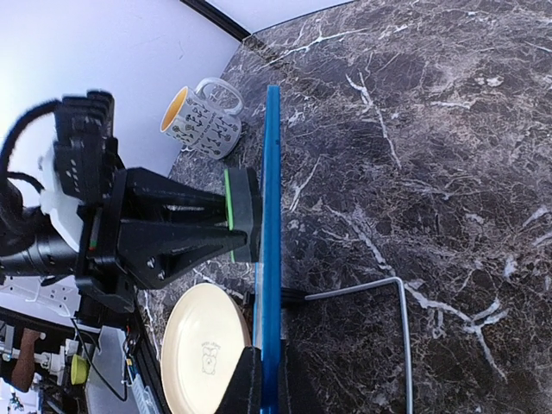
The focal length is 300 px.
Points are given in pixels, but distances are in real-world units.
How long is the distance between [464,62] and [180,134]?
405 mm

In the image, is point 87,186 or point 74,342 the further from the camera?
point 74,342

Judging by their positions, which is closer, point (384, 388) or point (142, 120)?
point (384, 388)

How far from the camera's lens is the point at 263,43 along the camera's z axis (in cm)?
59.6

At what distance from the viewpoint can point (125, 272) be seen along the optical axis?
0.532 feet

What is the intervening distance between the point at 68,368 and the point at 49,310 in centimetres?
60.8

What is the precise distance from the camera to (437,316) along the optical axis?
7.14 inches

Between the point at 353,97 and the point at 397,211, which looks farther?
the point at 353,97

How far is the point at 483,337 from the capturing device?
150mm

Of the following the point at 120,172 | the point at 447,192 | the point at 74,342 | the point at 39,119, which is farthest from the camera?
the point at 74,342

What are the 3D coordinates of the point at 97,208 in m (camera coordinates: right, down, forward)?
(-0.109, 0.000, 0.167)

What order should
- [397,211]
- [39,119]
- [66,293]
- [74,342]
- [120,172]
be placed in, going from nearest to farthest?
[120,172] → [397,211] → [66,293] → [39,119] → [74,342]

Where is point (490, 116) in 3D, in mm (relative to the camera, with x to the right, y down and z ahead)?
(188, -77, 194)

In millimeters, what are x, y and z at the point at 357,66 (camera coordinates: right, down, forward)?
(115, -181, 340)

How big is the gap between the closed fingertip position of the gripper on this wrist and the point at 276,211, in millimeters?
51

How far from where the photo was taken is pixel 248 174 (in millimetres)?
180

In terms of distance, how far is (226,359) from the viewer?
321 millimetres

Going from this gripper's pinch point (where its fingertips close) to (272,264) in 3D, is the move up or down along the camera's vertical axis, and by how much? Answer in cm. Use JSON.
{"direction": "up", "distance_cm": 3.4}

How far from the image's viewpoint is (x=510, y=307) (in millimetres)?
144

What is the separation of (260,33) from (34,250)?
0.678 metres

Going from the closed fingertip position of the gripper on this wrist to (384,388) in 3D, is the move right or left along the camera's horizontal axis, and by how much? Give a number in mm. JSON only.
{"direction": "right", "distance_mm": 89}

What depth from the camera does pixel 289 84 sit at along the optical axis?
0.444 meters

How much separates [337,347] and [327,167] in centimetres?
18.8

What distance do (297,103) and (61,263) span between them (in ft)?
1.176

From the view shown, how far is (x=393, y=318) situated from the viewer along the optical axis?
207mm

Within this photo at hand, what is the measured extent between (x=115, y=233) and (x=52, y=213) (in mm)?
41

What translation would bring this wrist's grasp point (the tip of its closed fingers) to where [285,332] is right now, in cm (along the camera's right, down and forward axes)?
(1.6, 7.4, 18.7)
